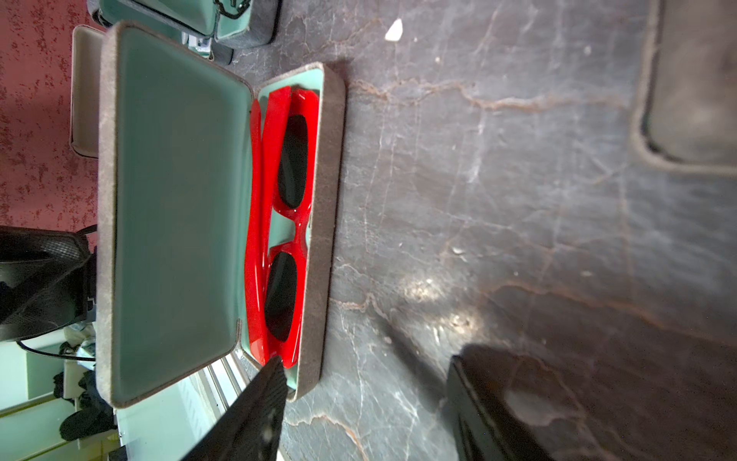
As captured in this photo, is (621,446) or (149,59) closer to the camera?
(621,446)

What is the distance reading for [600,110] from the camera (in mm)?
71

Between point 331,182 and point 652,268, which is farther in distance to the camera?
point 331,182

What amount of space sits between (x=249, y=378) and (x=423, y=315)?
168mm

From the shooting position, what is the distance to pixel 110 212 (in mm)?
110

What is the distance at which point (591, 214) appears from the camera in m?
0.072

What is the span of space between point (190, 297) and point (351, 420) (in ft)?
0.349

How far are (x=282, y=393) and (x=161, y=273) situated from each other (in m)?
0.091

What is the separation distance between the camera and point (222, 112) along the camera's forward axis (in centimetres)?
14.6

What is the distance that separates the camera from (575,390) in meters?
0.075

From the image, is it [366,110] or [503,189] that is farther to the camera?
[366,110]

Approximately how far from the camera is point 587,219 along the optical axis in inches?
2.87

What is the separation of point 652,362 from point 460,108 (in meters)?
0.087

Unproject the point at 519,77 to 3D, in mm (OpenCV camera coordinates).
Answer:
(50, -45, 84)

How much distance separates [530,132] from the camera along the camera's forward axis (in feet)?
0.268

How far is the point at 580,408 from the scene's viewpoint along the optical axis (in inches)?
2.91

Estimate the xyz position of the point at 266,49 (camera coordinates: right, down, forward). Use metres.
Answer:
(-0.069, -0.118, 0.184)

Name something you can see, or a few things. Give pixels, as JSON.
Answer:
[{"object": "glasses case", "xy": [324, 239]}]
